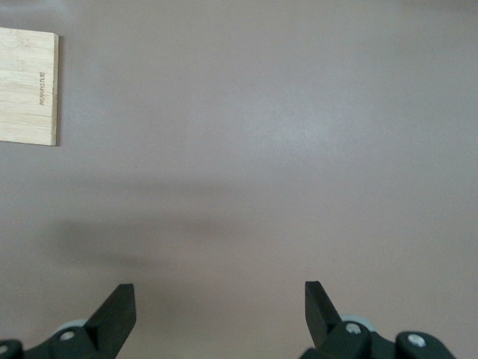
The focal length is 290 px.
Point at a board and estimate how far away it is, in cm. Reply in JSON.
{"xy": [28, 52], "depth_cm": 60.7}
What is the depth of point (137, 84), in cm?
63.0
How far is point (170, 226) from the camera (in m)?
0.66
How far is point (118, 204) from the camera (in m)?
0.66
